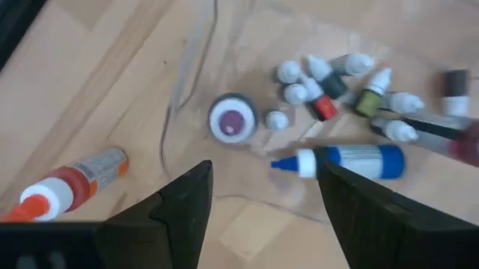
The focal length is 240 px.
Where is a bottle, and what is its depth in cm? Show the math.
Location: (75, 181)
Opposite edges: (56, 168), (76, 208)
Span in the image = √((76 - 56)² + (208 - 168)²) = 45 px
Physical span ≈ 3.4 cm
Depth = focal length × physical span / span in the image = 240 × 3.4 / 45 = 18.1 cm
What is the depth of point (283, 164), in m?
0.234
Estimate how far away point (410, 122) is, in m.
0.224
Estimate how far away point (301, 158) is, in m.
0.226
